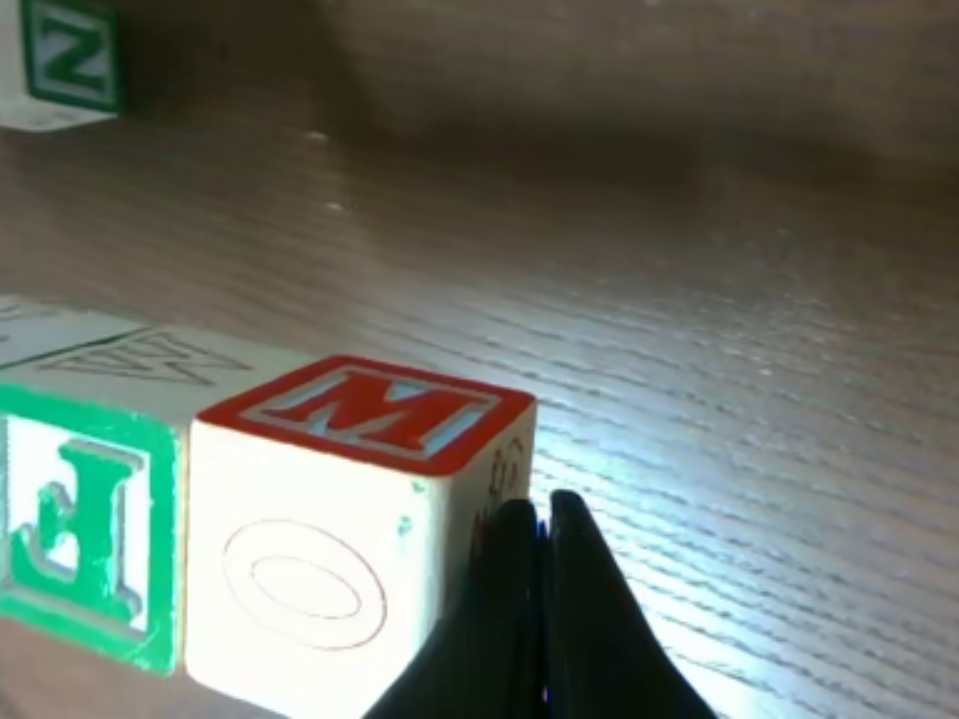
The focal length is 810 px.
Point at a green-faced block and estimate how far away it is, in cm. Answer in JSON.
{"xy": [81, 458], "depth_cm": 9.2}
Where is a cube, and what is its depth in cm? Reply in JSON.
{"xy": [23, 41], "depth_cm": 19.3}
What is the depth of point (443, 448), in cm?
8.8
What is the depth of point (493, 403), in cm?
10.2
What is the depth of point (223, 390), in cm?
9.9
